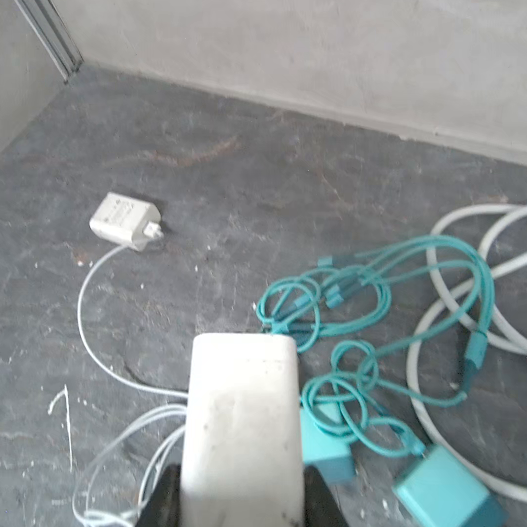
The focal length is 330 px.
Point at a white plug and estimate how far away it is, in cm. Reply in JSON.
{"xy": [125, 222], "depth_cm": 34.0}
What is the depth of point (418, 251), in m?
0.26
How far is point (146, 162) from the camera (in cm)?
41.1
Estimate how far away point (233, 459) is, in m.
0.08
